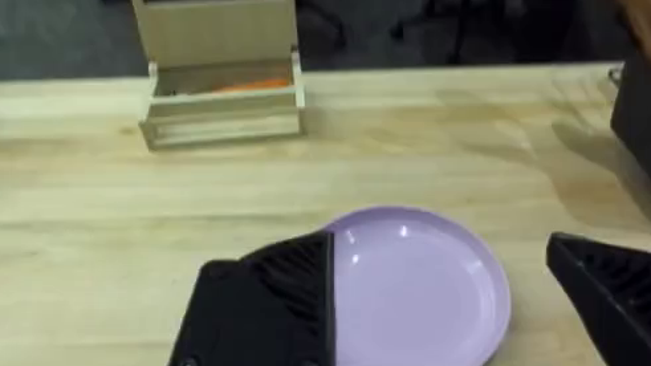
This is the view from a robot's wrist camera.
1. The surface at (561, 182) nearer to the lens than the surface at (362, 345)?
no
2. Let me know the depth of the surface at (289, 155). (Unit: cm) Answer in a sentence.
Its depth is about 52.1 cm.
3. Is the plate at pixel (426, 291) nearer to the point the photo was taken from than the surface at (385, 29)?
yes
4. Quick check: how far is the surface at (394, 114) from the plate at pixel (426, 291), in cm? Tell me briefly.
Straight line: 24.1 cm.
